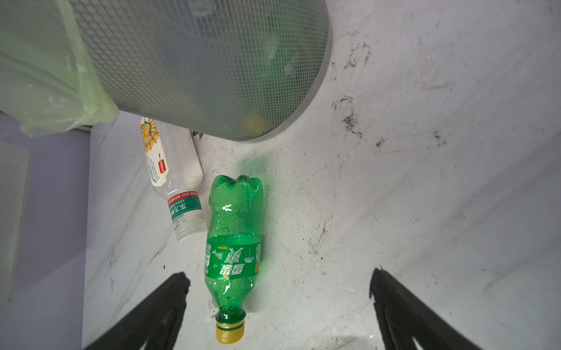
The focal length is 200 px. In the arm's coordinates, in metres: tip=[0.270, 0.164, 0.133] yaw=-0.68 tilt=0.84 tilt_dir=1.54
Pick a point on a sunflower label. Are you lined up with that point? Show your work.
Sunflower label: at (156, 161)
Going straight down, the gripper lands at: (346, 245)
Gap right in the picture ≈ -0.239 m
Gap up in the picture ≈ 0.094 m
Picture right, in the arm's axes = (cos(yaw), sin(yaw)) = (cos(-0.68), sin(-0.68)) = (0.778, -0.629)
Picture up, in the arm's axes = (-sin(yaw), cos(yaw)) = (0.629, 0.778)
Move = gap right × picture right + gap up × picture up = -0.239 × (0.778, -0.629) + 0.094 × (0.629, 0.778) = (-0.127, 0.223) m
Target = tip + move = (0.270, 0.164) + (-0.127, 0.223) = (0.143, 0.387) m
Distance to move = √((-0.127)² + 0.223²) = 0.257 m
Lined up (within 0.02 m)? 0.257 ≥ 0.02, so no
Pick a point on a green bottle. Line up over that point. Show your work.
Green bottle: at (232, 257)
Going straight down, the gripper lands at: (346, 245)
Gap right in the picture ≈ -0.097 m
Gap up in the picture ≈ -0.013 m
Picture right, in the arm's axes = (cos(yaw), sin(yaw)) = (cos(-0.68), sin(-0.68)) = (0.778, -0.629)
Picture up, in the arm's axes = (-sin(yaw), cos(yaw)) = (0.629, 0.778)
Move = gap right × picture right + gap up × picture up = -0.097 × (0.778, -0.629) + (-0.013) × (0.629, 0.778) = (-0.084, 0.051) m
Target = tip + move = (0.270, 0.164) + (-0.084, 0.051) = (0.186, 0.215) m
Distance to move = √((-0.084)² + 0.051²) = 0.098 m
Lined up to begin with (within 0.02 m)? 0.098 ≥ 0.02, so no
